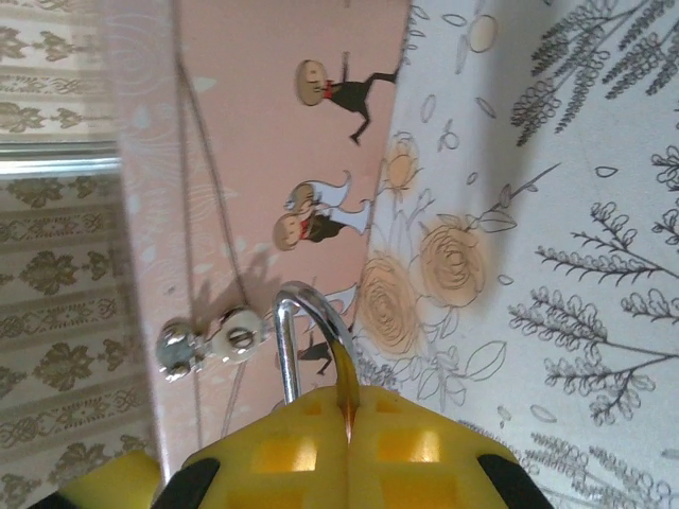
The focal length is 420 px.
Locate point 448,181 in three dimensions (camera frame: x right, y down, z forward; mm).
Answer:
(32, -22, 124)

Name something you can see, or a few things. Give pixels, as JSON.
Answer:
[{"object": "padlock", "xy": [284, 339]}, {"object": "pink tin", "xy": [266, 159]}, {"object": "small silver latch", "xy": [207, 344]}]

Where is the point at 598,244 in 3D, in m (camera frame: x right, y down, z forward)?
(0.057, -0.002, 0.090)

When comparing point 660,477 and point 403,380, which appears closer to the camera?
point 660,477

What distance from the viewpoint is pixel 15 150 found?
523 millimetres

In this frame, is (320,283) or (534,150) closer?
(534,150)

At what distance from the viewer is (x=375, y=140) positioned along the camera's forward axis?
0.467 ft

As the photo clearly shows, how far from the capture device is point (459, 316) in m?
0.129

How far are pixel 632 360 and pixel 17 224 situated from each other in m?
0.749

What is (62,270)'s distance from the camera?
61.1 centimetres

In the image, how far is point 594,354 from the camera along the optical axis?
95mm

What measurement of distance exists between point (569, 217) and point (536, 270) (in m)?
0.016

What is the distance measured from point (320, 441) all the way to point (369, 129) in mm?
101

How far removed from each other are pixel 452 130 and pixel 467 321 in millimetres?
57

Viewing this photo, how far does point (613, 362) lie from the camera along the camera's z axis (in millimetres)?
92

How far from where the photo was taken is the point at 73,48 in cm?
41.1

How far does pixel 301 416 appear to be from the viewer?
78 mm

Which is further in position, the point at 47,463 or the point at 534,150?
the point at 47,463
